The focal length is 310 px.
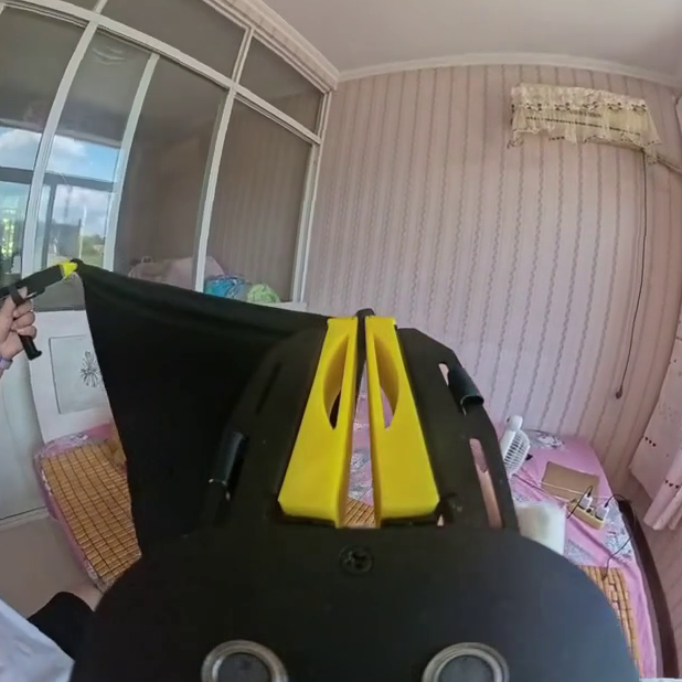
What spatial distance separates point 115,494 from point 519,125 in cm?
307.8

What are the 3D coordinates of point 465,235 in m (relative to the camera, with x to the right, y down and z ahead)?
(0.906, -0.765, 2.069)

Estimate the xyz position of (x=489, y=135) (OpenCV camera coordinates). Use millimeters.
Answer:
(1087, -1509, 1810)

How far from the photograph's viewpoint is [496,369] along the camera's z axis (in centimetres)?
209.4

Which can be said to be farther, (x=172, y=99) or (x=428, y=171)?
(x=428, y=171)

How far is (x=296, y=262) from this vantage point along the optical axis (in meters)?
2.845

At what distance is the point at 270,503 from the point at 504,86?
2.805 m

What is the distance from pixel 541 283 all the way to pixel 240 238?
7.442ft

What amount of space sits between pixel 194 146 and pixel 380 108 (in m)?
1.608

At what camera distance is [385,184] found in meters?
2.330

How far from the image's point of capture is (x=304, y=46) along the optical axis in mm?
1859

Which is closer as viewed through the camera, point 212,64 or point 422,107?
point 212,64

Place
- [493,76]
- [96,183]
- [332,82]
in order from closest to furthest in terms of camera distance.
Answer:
[96,183] < [493,76] < [332,82]

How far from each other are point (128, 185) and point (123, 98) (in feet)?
1.680

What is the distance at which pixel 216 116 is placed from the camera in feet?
5.575

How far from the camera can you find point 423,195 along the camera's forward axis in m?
2.182

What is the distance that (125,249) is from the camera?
5.056 ft

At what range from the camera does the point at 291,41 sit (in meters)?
1.755

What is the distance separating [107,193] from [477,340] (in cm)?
256.6

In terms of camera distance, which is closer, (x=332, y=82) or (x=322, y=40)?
(x=322, y=40)

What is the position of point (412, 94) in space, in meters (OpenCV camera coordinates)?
(0.576, -2.062, 2.052)

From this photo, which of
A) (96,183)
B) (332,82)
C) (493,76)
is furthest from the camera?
(332,82)

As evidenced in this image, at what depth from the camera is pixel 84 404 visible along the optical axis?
1.329 m
